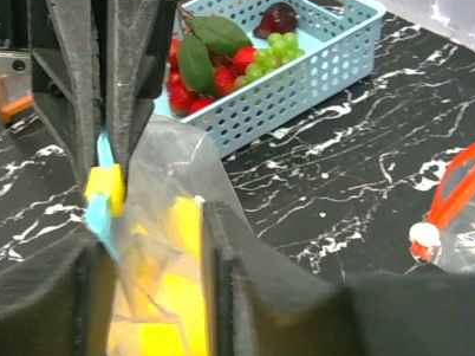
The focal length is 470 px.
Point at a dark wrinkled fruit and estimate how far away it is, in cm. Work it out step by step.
Pixel: (278, 19)
Opposite edges: (259, 23), (295, 14)
Size in pixels = sqrt((295 - 259)^2 + (23 - 14)^2) = 37 px
Actual size ≈ 5.0 cm
Distance = focal length * actual size / size in pixels = 470 * 5.0 / 37 = 63.5 cm
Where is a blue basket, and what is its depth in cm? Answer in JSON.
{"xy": [339, 21], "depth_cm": 56.9}
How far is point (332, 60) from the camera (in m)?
0.505
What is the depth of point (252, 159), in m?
0.508
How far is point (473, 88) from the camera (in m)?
0.504
